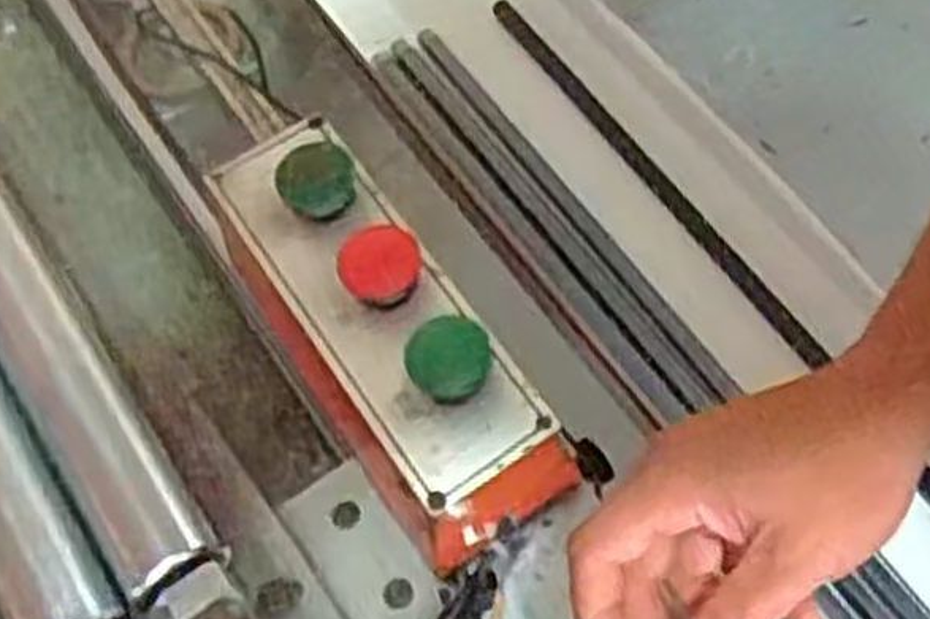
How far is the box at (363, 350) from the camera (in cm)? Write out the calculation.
Edge pixels: (250, 147), (517, 522)
Real span ~ 22.9 cm
Span in pixels = sqrt((517 - 250)**2 + (522 - 147)**2) = 460 px
Focal length ~ 1260 px
Distance from the camera = focal length * real span / span in pixels = 1260 * 22.9 / 460 = 62.7 cm
